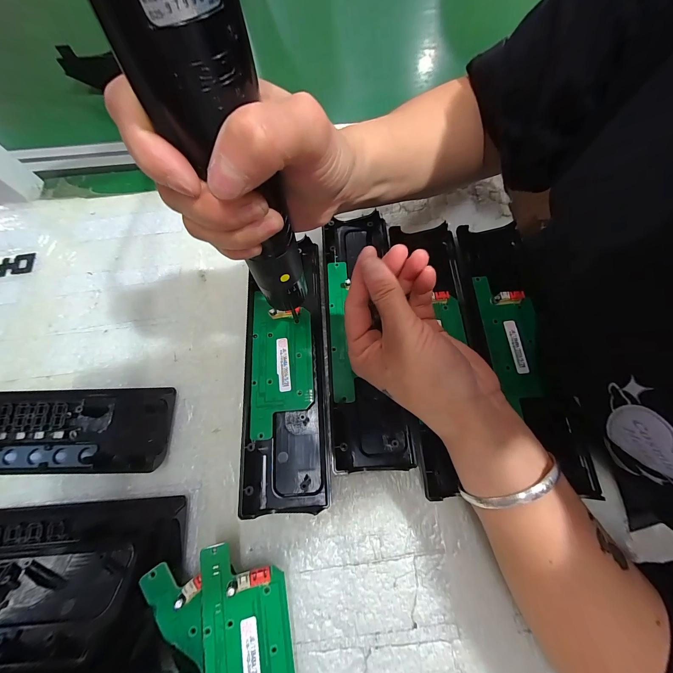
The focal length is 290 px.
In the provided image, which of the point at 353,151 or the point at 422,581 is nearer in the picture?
the point at 353,151

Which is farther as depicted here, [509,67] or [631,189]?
[631,189]

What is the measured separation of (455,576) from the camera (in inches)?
8.43

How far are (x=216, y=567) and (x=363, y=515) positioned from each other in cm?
10.9

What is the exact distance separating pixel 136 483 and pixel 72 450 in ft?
0.20

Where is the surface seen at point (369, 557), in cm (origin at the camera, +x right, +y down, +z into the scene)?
(2.5, 16.7, 21.9)

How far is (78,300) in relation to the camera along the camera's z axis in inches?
11.87

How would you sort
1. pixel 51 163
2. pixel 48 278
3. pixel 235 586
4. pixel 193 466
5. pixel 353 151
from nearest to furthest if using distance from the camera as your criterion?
pixel 353 151, pixel 235 586, pixel 193 466, pixel 48 278, pixel 51 163

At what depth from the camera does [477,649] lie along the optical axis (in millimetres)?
200

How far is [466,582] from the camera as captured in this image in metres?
0.21

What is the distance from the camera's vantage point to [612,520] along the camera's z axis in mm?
226

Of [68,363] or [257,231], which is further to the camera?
[68,363]

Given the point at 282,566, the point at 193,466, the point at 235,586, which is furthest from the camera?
the point at 193,466

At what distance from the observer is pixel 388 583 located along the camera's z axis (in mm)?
214

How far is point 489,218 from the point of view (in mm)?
320

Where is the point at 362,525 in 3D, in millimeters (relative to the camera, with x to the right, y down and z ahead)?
(20, 147, 226)

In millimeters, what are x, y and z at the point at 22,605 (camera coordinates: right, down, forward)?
(-209, 179, 193)

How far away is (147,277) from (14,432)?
17.6 cm

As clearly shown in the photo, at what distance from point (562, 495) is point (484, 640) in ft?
0.43

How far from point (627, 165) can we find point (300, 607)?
0.45m

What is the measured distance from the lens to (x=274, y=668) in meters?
0.19

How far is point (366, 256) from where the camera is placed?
0.18 m

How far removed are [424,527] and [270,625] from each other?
12.6 cm
